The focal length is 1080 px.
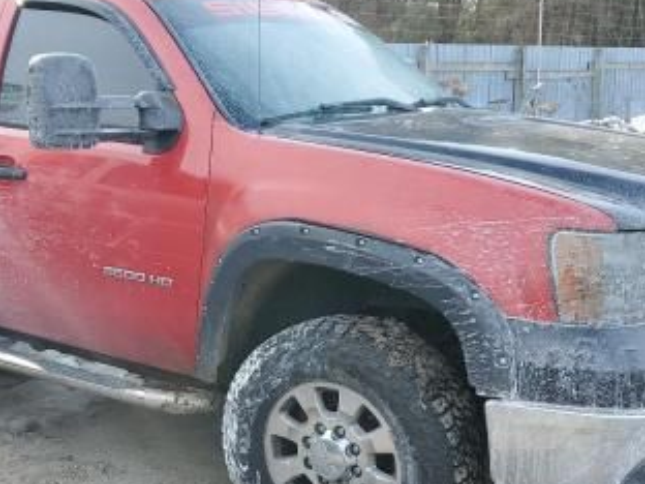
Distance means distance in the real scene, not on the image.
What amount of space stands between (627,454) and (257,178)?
144cm

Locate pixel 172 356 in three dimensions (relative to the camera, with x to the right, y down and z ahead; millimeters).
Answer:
(-559, 429, 3972)

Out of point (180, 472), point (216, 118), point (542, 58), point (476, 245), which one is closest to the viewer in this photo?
point (476, 245)

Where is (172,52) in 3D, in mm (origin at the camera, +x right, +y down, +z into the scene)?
(-551, -694, 3951)

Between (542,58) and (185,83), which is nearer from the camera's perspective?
(185,83)

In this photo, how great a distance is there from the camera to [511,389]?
3184mm

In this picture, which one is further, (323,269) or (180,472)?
(180,472)

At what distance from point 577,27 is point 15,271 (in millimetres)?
28585

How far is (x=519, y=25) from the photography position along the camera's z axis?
27802 millimetres

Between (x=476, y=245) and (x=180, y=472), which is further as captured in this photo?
(x=180, y=472)

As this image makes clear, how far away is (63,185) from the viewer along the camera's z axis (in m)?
4.07

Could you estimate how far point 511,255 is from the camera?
3.17m

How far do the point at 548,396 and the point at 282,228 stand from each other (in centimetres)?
100

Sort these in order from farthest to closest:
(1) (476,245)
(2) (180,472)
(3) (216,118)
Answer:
1. (2) (180,472)
2. (3) (216,118)
3. (1) (476,245)

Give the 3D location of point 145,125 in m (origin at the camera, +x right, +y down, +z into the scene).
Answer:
(-0.63, -0.42, 3.81)

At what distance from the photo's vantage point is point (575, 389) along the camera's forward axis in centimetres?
313

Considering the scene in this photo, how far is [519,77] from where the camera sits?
1977 cm

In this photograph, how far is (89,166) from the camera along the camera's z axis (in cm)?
399

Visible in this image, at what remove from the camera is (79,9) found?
424 centimetres

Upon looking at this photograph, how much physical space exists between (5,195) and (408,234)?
181 centimetres

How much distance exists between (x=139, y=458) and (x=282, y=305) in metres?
1.15

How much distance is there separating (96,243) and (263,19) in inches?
46.4

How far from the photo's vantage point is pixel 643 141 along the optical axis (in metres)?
4.17
